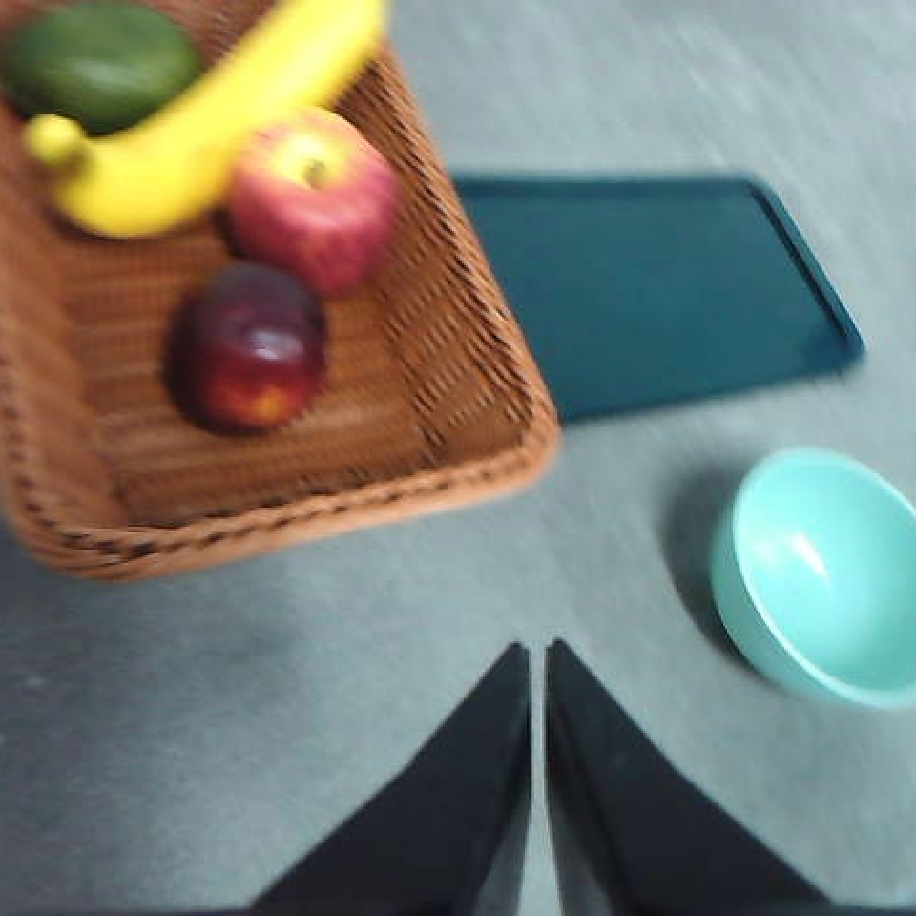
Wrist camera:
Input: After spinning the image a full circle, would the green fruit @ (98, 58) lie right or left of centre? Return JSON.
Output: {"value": "left"}
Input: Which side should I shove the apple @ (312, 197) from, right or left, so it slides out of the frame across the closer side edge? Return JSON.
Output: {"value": "right"}
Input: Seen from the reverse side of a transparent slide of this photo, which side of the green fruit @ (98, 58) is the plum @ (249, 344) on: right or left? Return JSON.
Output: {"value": "left"}
